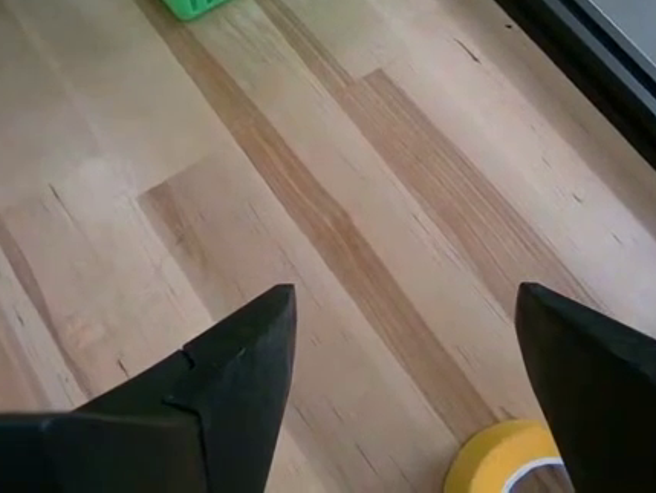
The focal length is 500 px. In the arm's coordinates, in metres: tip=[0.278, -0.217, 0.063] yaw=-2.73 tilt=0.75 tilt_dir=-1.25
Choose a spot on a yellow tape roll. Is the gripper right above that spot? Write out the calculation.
Yellow tape roll: at (511, 460)
Going straight down, the gripper lands at: (378, 347)
Error right in the image ≈ 0.039 m
Error up in the image ≈ -0.036 m
Image right, in the arm's axes = (cos(yaw), sin(yaw)) = (cos(-2.73), sin(-2.73)) = (-0.916, -0.400)
Image up, in the arm's axes = (-sin(yaw), cos(yaw)) = (0.400, -0.916)
Move = error right × image right + error up × image up = 0.039 × (-0.916, -0.400) + (-0.036) × (0.400, -0.916) = (-0.050, 0.017) m
New position = tip + move = (0.278, -0.217) + (-0.050, 0.017) = (0.228, -0.200) m
Distance to move = √((-0.050)² + 0.017²) = 0.053 m
Lined up (within 0.02 m)? 0.053 ≥ 0.02, so no
